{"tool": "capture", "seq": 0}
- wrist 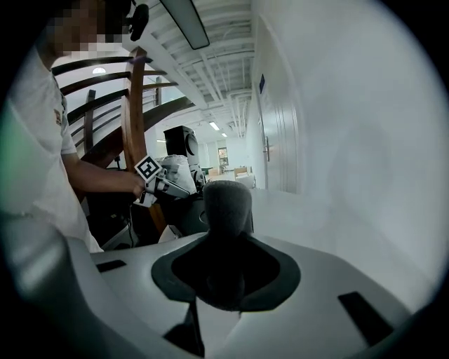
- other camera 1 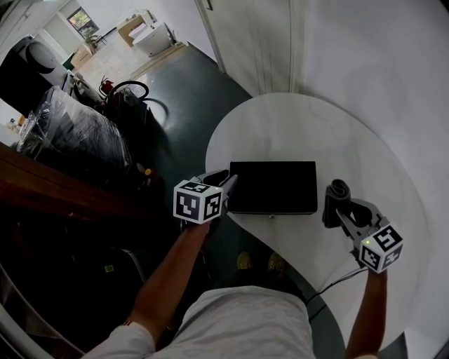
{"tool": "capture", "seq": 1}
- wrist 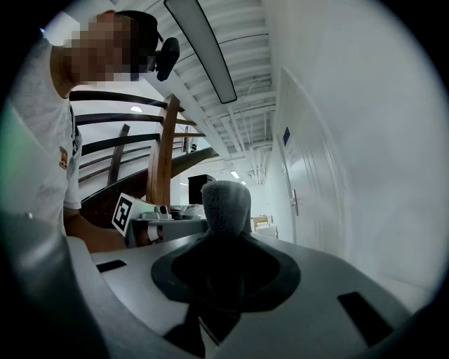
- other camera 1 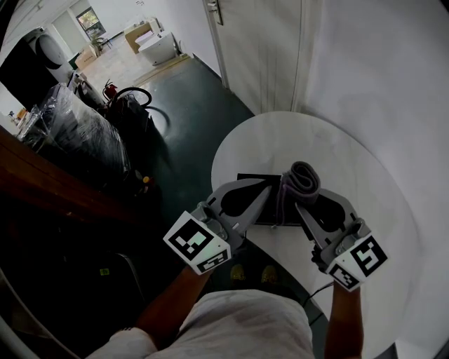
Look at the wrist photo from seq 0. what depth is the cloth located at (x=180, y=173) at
1.35 m from the camera.
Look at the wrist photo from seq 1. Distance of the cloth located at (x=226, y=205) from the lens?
That's 0.09 m.
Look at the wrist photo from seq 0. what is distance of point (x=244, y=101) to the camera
Maybe 2.36 m.
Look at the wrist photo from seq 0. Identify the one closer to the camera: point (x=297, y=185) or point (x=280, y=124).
Point (x=297, y=185) is in front.
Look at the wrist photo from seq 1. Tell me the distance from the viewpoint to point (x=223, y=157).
3.04 m from the camera.
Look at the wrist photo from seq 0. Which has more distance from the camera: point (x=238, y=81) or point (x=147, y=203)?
Point (x=238, y=81) is farther.
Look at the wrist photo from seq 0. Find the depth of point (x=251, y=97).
Close to 2.06 m.
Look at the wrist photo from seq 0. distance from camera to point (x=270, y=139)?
Looks like 1.21 m.
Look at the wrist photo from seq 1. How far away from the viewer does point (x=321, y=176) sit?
0.59 m, roughly.
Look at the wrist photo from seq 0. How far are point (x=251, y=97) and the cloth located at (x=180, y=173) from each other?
Roughly 2.27 m.
